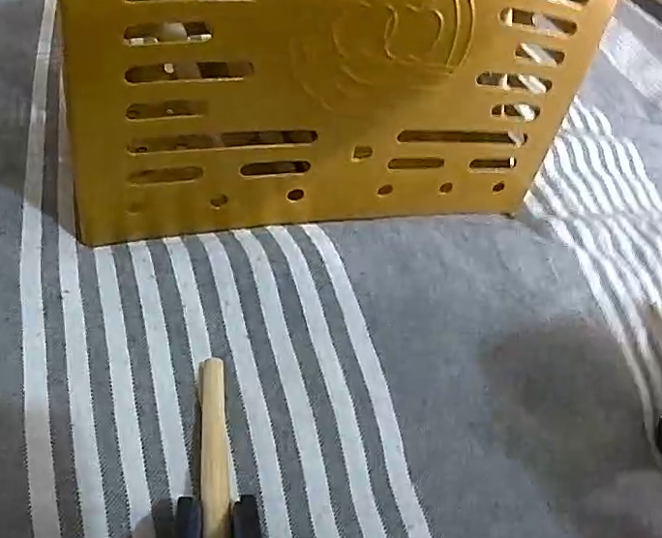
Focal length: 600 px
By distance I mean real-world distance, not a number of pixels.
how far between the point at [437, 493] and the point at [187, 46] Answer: 11.5 centimetres.
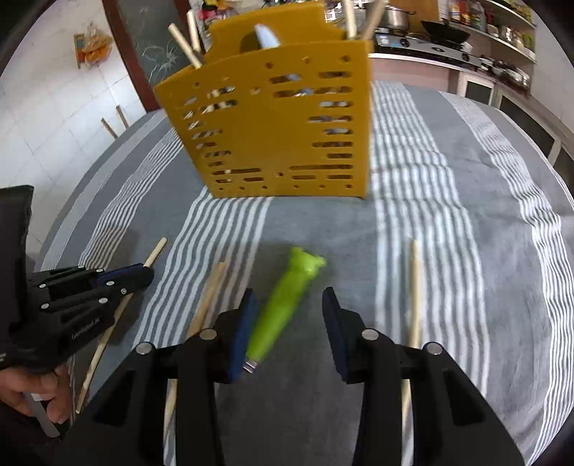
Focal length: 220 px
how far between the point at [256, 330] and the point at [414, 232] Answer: 13.4 centimetres.
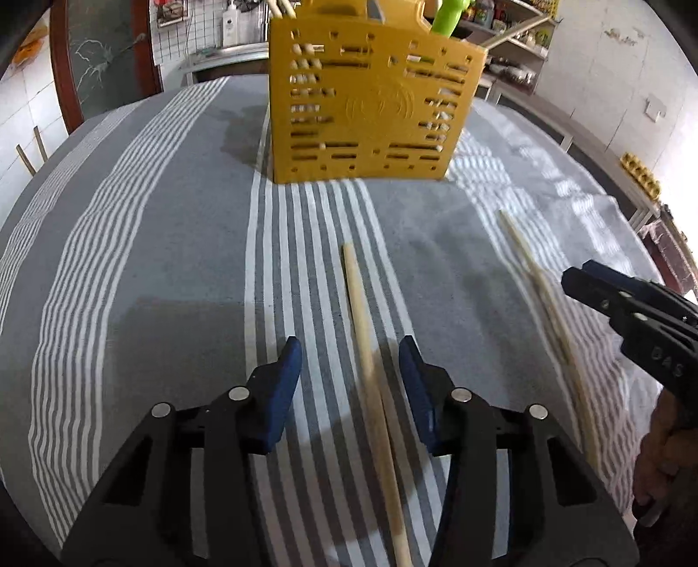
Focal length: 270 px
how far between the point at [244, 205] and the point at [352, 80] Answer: 11.3 centimetres.
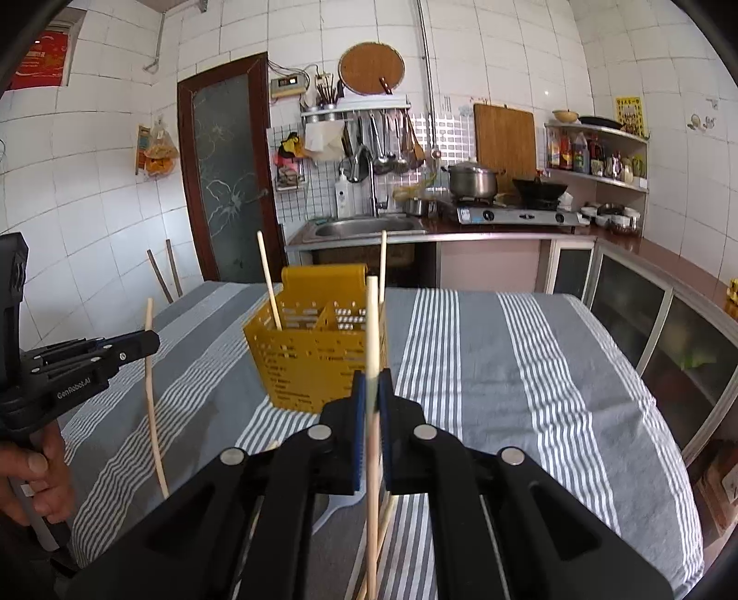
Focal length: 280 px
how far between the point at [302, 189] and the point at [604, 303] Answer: 182.2 centimetres.
